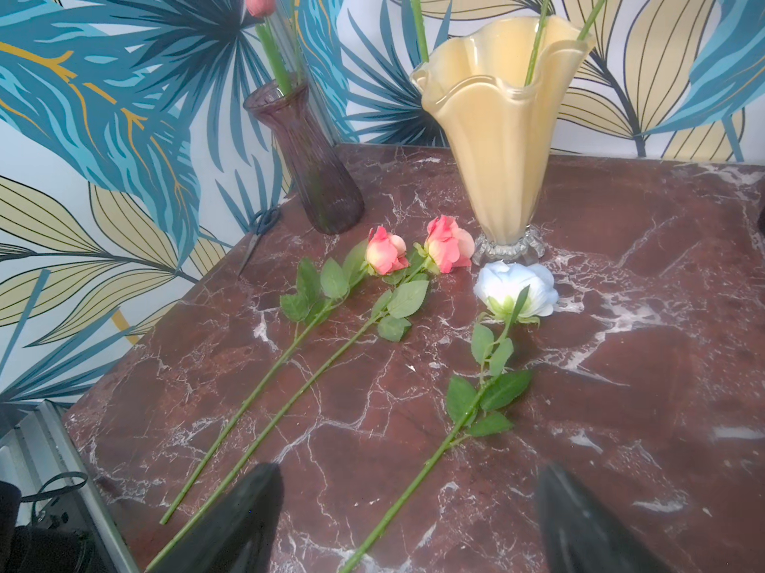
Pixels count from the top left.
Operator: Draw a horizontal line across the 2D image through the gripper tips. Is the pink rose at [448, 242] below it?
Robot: no
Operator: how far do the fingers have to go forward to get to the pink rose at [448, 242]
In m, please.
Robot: 0.347 m
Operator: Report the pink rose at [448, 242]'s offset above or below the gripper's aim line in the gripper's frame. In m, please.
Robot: 0.052 m down
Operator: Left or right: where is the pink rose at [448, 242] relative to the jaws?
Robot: right
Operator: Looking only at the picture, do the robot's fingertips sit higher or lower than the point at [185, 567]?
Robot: higher
